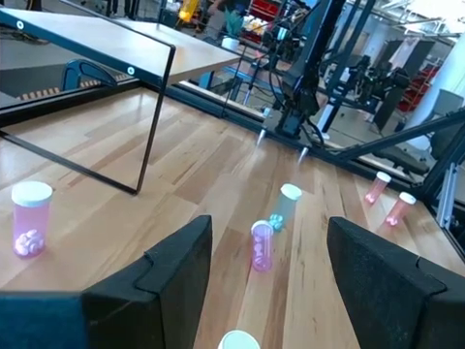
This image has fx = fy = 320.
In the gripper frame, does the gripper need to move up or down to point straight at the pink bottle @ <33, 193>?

down

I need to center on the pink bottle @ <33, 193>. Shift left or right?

left

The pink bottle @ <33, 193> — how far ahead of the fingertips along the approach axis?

about 0.122 metres

